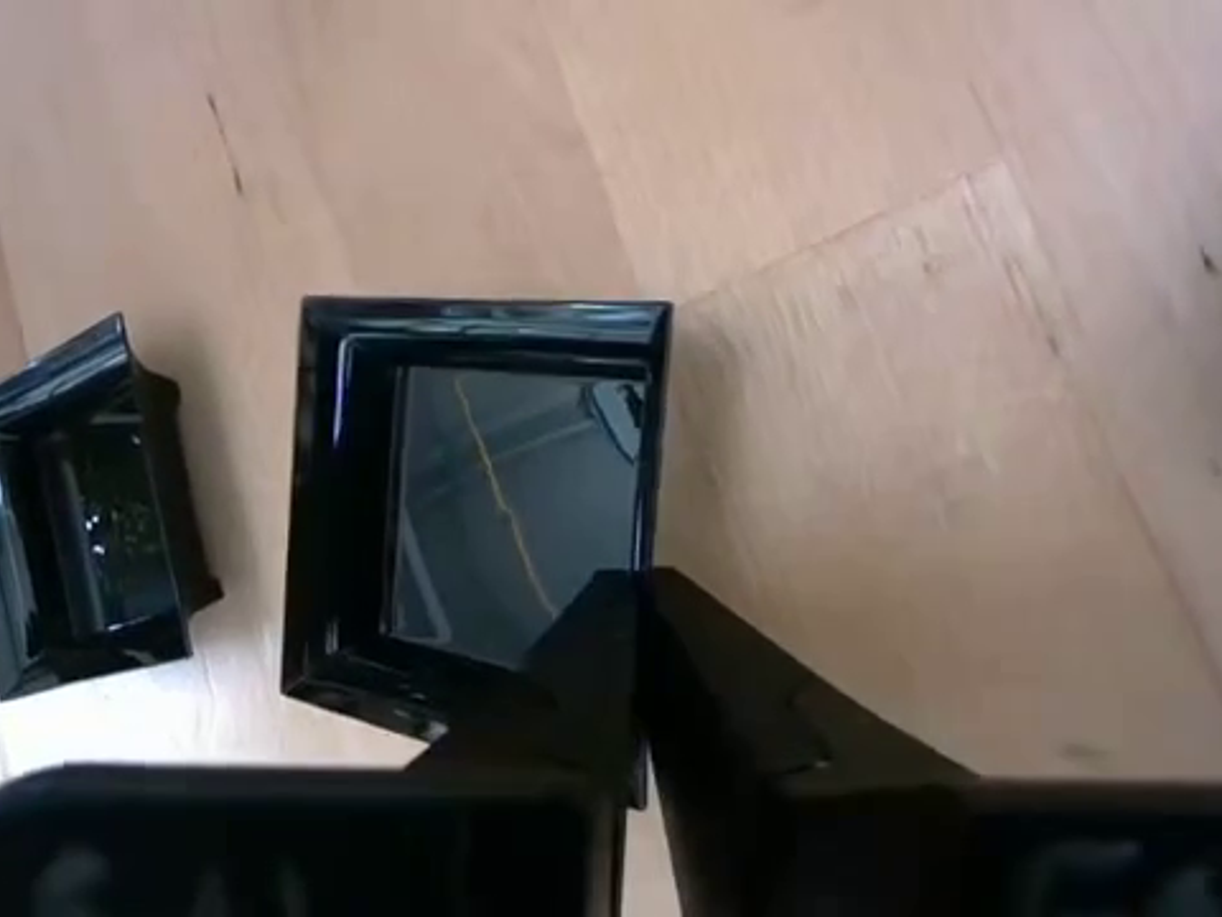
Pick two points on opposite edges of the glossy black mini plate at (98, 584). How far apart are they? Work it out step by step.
Actual span ≈ 6.1 cm
Opposite edges: (48, 356), (114, 670)
Span in the image = sqrt((114 - 48)^2 + (670 - 356)^2) = 321 px
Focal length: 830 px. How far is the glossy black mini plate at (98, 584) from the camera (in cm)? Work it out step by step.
Depth = focal length * actual span / span in the image = 830 * 6.1 / 321 = 15.8 cm
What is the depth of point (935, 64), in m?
0.10
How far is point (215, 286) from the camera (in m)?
0.15
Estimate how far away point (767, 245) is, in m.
0.11
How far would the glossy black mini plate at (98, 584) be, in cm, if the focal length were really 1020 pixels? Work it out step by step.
Depth = focal length * actual span / span in the image = 1020 * 6.1 / 321 = 19.4 cm
